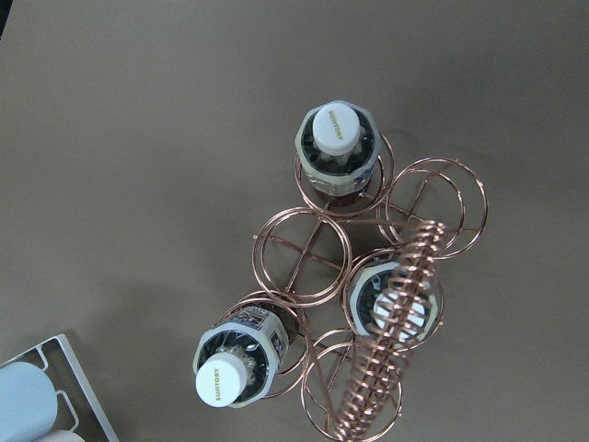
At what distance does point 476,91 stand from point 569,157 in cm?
12.0

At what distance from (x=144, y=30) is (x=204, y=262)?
0.893ft

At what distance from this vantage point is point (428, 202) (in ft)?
1.524

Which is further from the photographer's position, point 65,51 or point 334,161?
point 65,51

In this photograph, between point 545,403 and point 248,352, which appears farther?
point 545,403

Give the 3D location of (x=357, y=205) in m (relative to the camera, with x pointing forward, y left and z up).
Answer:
(0.468, -0.068, 0.019)

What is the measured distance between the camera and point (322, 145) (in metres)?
0.299

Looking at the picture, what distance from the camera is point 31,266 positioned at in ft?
1.614

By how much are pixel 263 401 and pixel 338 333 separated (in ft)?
0.369

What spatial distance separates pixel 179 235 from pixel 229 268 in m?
0.068

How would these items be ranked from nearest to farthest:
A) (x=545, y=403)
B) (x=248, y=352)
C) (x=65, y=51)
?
1. (x=248, y=352)
2. (x=545, y=403)
3. (x=65, y=51)

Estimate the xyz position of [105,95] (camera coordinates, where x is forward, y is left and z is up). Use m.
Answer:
(0.488, 0.216, 0.146)

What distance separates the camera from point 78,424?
47.5cm

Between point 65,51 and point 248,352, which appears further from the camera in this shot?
point 65,51

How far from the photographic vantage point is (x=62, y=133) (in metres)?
0.491

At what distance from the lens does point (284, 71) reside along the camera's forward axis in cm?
47.5

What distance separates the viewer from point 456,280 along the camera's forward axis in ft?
1.514

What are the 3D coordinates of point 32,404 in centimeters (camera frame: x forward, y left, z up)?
(35.5, 21.8, -15.1)

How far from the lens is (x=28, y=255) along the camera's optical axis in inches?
19.39

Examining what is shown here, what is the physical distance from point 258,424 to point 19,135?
429mm

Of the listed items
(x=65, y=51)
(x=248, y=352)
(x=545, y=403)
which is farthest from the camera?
(x=65, y=51)

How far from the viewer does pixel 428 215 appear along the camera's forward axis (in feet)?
1.524

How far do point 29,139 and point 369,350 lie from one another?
447 mm
